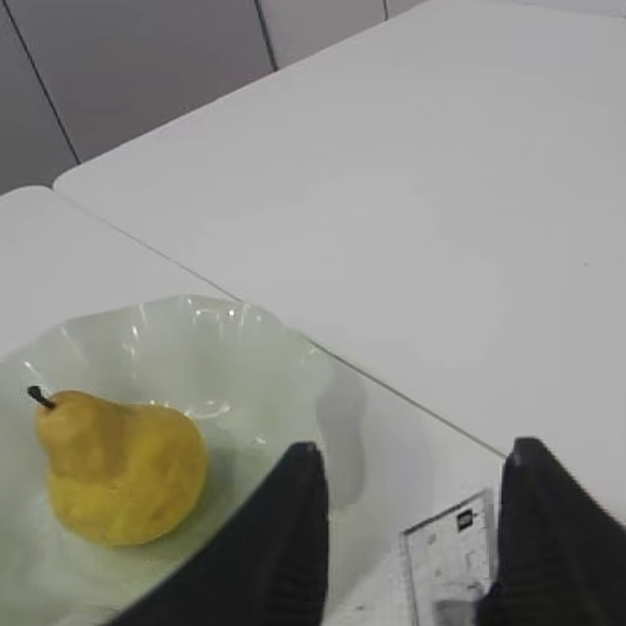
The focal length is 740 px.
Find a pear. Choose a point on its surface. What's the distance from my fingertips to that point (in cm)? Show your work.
Where the fingertips would meet: at (407, 461), depth ≈ 12.1 cm
Pear: at (122, 462), depth ≈ 35.6 cm
Forward = object depth - fingertip depth = 35.6 - 12.1 = 23.5 cm
Right of the fingertips ≈ -13.8 cm
Down from the fingertips ≈ 4.9 cm
Total distance = √(forward² + right² + down²) = √(23.5² + (-13.8)² + 4.9²) = 27.7 cm
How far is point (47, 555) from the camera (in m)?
0.393
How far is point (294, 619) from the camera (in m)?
0.092
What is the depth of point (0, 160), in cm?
128.2
